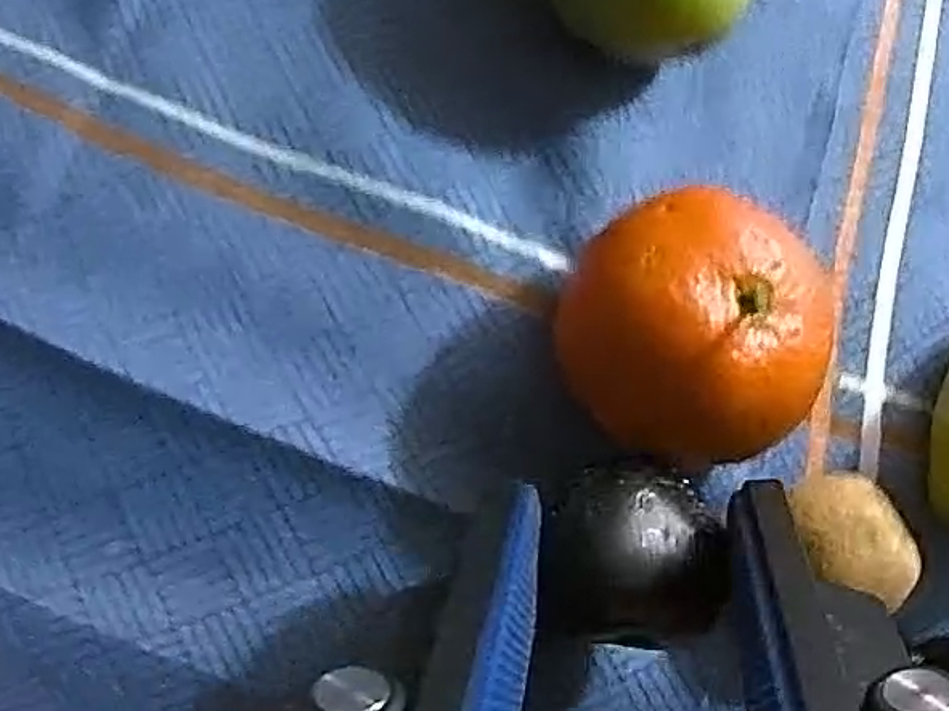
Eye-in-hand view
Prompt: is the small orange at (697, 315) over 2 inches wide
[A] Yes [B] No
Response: B

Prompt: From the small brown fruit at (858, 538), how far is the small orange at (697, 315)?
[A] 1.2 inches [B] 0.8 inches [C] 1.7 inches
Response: C

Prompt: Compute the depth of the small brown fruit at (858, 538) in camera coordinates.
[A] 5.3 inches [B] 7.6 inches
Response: A

